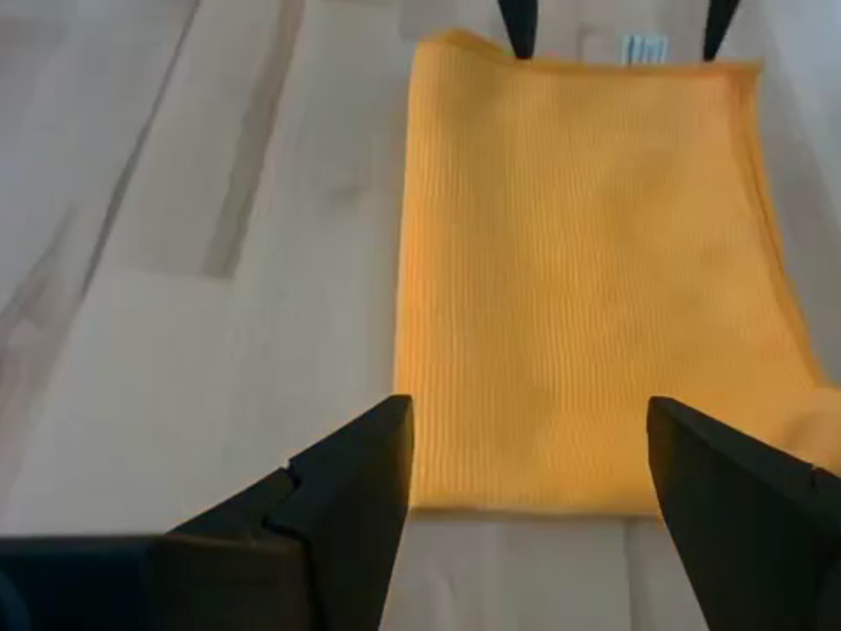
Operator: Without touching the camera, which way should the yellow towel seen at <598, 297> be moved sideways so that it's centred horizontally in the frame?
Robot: left
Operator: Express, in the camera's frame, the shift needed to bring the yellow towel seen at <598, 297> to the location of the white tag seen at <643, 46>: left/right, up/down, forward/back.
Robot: right: 4.0 cm; up: 13.2 cm; forward: 7.7 cm
